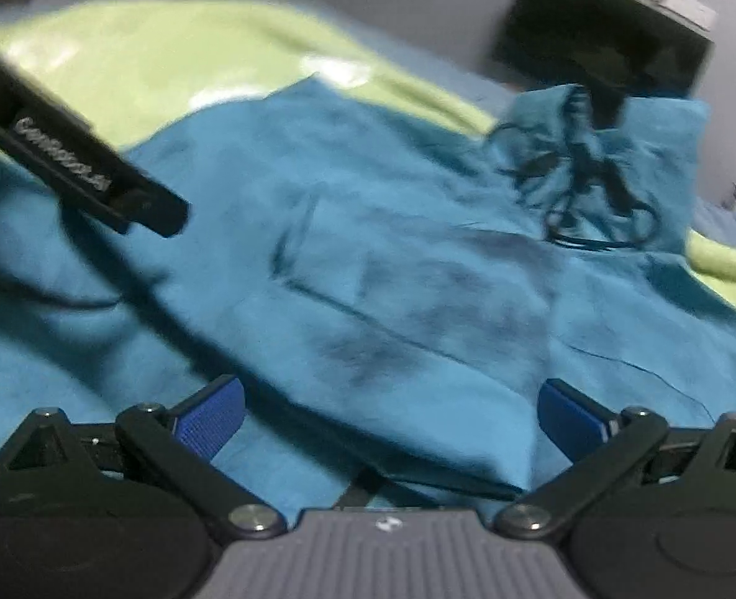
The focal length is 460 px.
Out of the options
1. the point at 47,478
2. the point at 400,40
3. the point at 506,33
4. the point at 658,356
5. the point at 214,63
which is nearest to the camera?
the point at 47,478

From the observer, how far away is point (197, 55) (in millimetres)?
563

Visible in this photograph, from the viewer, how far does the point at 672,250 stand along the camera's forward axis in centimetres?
41.8

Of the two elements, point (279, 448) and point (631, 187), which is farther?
point (631, 187)

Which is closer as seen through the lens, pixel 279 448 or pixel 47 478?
pixel 47 478

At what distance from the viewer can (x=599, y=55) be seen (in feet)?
4.841

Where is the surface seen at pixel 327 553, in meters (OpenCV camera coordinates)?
(-0.005, 0.032, 0.052)

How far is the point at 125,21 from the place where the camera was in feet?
1.987

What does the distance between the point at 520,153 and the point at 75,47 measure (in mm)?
650

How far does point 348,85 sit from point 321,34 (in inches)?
6.85

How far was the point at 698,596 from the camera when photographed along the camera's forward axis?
3.4 cm

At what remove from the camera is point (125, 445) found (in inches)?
3.21

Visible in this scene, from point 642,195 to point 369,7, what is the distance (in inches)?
87.77

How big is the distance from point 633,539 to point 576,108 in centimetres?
59.9

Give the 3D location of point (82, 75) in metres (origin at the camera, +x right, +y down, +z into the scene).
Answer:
(-0.350, -0.263, 0.433)

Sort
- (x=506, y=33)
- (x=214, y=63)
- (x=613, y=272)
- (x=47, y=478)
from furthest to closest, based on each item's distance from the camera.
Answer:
1. (x=506, y=33)
2. (x=214, y=63)
3. (x=613, y=272)
4. (x=47, y=478)

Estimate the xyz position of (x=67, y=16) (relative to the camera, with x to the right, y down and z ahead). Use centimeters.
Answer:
(-54.4, -48.8, 57.6)

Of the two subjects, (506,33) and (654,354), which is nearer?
(654,354)

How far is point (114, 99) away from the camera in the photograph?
1.321ft

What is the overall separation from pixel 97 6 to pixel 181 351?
2.582 feet

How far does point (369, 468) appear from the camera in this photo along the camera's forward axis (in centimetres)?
23.6

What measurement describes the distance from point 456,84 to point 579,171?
1.580 feet

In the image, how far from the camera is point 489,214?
1.534ft
